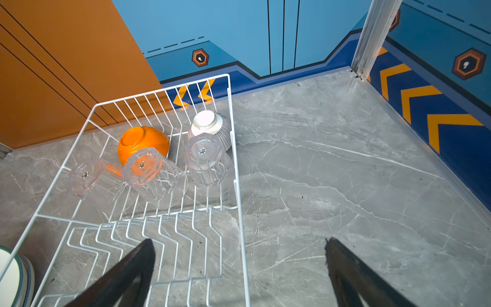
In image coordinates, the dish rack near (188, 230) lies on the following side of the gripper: left.
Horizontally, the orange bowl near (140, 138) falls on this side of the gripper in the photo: left
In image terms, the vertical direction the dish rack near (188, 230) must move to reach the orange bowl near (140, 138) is up.
